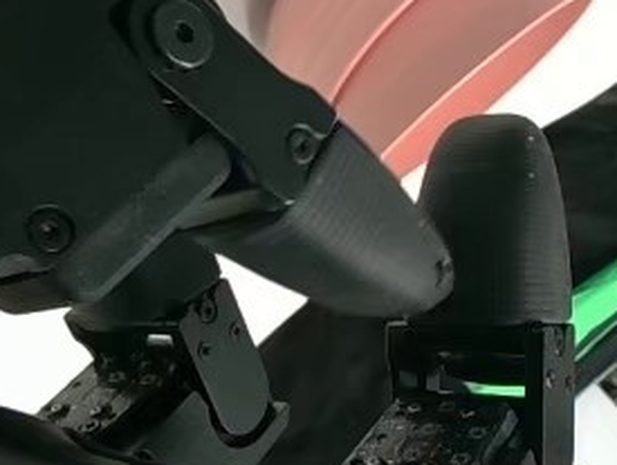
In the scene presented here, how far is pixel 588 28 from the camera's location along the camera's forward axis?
1.926 feet

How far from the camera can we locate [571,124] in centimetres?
92.8

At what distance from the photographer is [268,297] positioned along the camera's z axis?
1.866ft

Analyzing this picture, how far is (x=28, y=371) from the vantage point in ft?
1.389

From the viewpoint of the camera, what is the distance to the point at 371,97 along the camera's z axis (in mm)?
300

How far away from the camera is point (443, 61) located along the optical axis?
288mm
